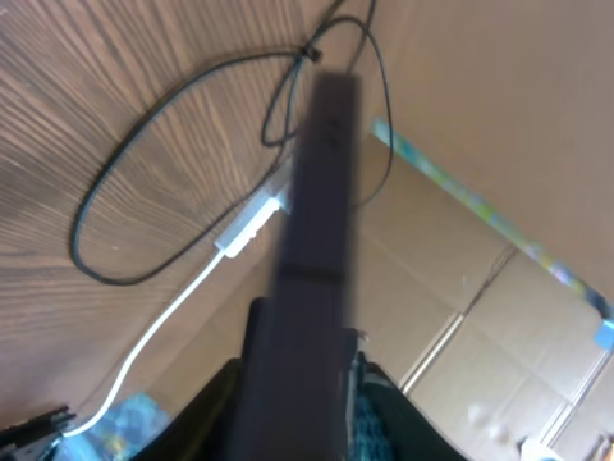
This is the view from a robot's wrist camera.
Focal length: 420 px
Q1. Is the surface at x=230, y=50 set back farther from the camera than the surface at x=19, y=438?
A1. No

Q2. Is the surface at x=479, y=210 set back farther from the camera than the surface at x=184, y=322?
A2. Yes

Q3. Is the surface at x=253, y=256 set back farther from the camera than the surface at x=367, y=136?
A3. No

